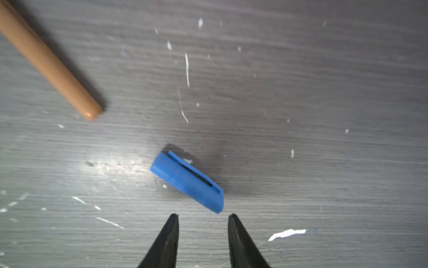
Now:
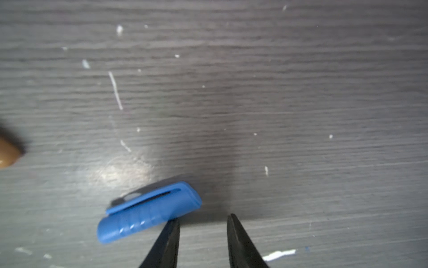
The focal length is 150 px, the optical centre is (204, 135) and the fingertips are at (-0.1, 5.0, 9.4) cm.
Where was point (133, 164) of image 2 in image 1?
[187, 132]
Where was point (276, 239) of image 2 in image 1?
[291, 217]
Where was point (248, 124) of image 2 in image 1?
[284, 112]
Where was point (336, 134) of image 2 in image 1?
[351, 129]
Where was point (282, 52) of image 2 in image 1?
[318, 57]
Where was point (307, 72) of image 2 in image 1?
[335, 75]
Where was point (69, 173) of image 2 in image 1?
[135, 134]
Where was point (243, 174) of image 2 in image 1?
[273, 154]
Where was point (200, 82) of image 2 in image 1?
[252, 72]
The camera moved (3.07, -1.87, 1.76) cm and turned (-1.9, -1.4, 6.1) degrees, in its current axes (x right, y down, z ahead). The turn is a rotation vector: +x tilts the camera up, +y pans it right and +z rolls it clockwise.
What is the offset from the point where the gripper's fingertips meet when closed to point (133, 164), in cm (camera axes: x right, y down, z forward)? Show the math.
In image 1: (187, 132)
Lens distortion: small
Corrected for the turn = (187, 132) rotated by (1.9, 1.4, -6.1) degrees = (190, 129)
Disparity in x = 190 - 133 = 57 px
Pixels from centre = 190 - 204 = -14 px
Depth = (focal length · move right - pixels from centre · move ahead) / disparity = (150 · 3.07 - (-14) · 1.76) / 57 = (460.5 - (-24.64)) / 57 = 485.14 / 57 = 8.5 cm
Right of the camera = (x - centre x) · depth / focal length = (133 - 204) · 8.5 / 150 = -4.0 cm
Down from the camera = (y - centre y) · depth / focal length = (164 - 135) · 8.5 / 150 = 1.6 cm
From the fingertips = (right, down, depth) - fingertips = (-4.0, 1.6, 8.5) - (-0.1, 5.0, 9.4) = (-3.9, -3.4, -0.9) cm
Is that point where the fingertips would close? no
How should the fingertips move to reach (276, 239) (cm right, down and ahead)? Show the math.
In image 1: (291, 217)
Lens distortion: small
Corrected for the turn = (291, 217) rotated by (1.9, 1.4, -6.1) degrees = (302, 202)
Disparity in y = 202 - 239 = -37 px
Pixels from centre = 202 - 135 = 67 px
Depth = (focal length · move down - pixels from centre · move ahead) / disparity = (150 · (-1.87) - 67 · 1.76) / (-37) = (-280.5 - 117.92) / (-37) = -398.42 / (-37) = 10.8 cm
Right of the camera ≈ 5.2 cm
Down from the camera ≈ 7.0 cm
From the fingertips = (right, down, depth) - fingertips = (5.2, 7.0, 10.8) - (-0.1, 5.0, 9.4) = (5.3, 2.0, 1.4) cm
Is that point where the fingertips would close? no
